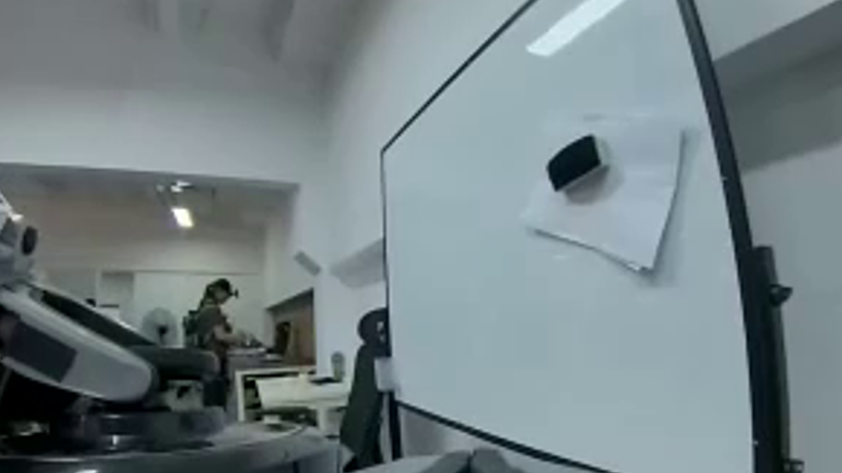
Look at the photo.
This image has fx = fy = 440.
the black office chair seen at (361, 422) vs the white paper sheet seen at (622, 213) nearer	white paper sheet
